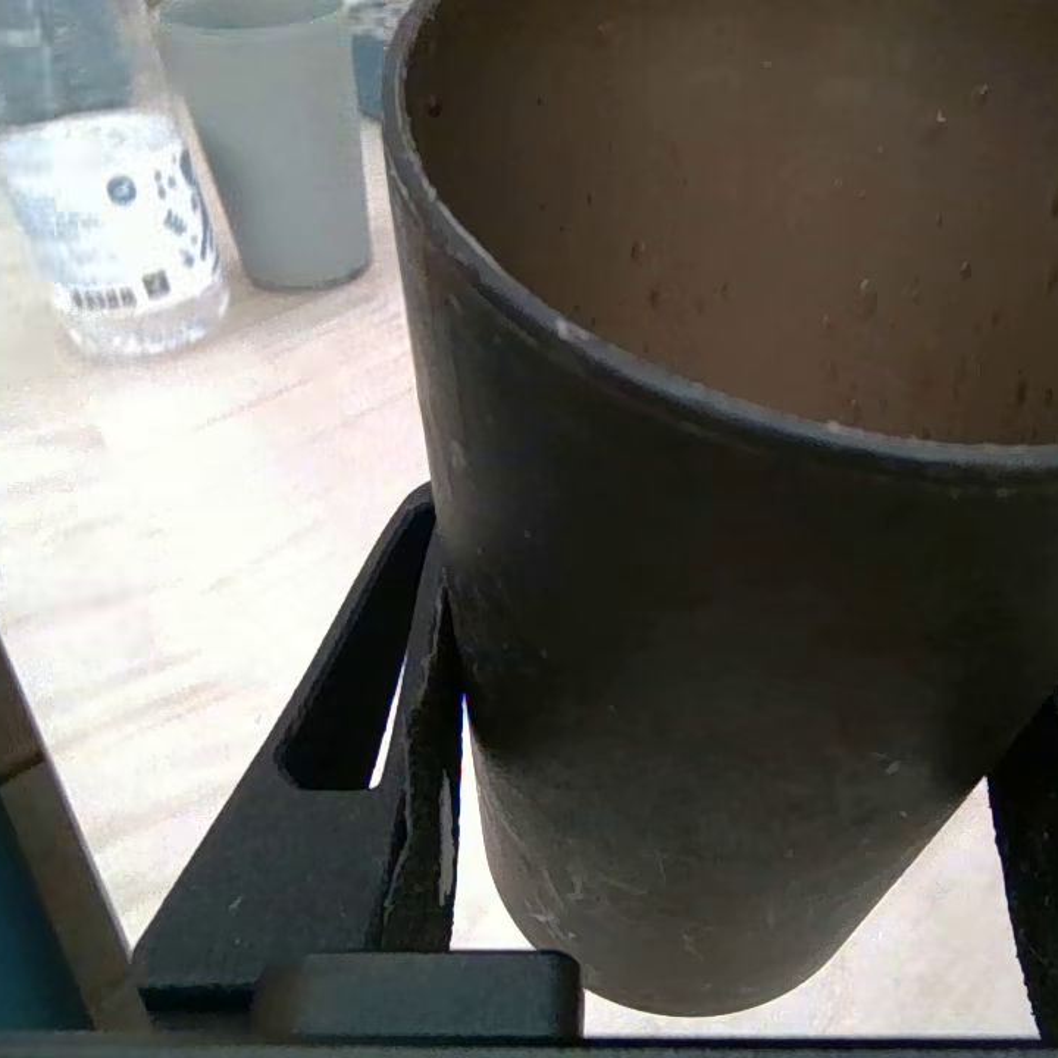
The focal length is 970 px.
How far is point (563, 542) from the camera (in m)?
0.090
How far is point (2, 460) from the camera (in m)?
0.358
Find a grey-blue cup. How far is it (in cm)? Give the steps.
Position in the image: (274, 140)
Edges: (205, 149), (360, 132)
Span in pixels = √((360 - 205)² + (149 - 132)²) = 156 px
Real span ≈ 6.6 cm
Depth = focal length × real span / span in pixels = 970 × 6.6 / 156 = 41.0 cm
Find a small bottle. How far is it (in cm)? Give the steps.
Position in the image: (97, 206)
Edges: (6, 194), (182, 117)
Span in pixels = √((182 - 6)² + (194 - 117)²) = 192 px
Real span ≈ 7.4 cm
Depth = focal length × real span / span in pixels = 970 × 7.4 / 192 = 37.4 cm
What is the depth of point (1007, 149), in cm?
13.0
